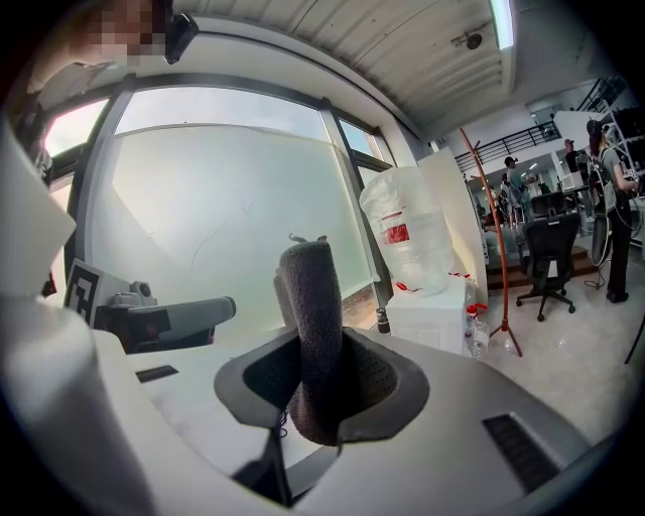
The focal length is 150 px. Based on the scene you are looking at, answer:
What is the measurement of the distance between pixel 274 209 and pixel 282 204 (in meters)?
0.063

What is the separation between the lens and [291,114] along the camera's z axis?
1.014 meters

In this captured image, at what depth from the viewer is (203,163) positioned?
1.962ft

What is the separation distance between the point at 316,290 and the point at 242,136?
111.4 cm

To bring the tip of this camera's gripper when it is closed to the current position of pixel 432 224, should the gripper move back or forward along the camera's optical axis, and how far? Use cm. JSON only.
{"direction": "forward", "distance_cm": 32.5}

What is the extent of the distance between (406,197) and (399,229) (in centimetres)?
11.0

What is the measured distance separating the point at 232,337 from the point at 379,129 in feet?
8.704

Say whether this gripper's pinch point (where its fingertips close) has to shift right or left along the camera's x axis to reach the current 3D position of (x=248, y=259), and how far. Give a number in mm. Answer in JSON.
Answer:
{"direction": "left", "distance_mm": 354}

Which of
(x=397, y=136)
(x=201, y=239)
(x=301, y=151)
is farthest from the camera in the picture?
(x=397, y=136)

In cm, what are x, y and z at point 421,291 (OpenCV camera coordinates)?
(36.9, 14.2, 50.9)

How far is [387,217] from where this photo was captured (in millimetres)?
513

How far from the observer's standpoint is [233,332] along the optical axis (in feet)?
1.916

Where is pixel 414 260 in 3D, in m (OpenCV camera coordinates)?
(0.308, 0.021, 0.473)

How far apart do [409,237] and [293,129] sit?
1185 mm

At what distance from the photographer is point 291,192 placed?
886 millimetres

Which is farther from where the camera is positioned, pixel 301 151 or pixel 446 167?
pixel 446 167

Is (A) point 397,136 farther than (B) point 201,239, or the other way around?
(A) point 397,136

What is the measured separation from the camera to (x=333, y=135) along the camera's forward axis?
3.843 feet

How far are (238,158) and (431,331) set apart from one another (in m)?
1.208

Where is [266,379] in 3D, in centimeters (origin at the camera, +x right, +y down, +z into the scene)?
(-2.9, 6.3, 6.1)

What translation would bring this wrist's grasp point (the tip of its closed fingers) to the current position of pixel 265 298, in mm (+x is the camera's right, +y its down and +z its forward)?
(-278, 165, 596)

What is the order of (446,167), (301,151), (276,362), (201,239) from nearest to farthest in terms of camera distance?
(276,362) < (201,239) < (301,151) < (446,167)

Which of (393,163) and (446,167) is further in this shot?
(393,163)

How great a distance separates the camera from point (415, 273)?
1.592 feet

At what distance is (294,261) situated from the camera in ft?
0.282

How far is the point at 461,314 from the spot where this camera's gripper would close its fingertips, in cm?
51.0

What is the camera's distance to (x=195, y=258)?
54.6 cm
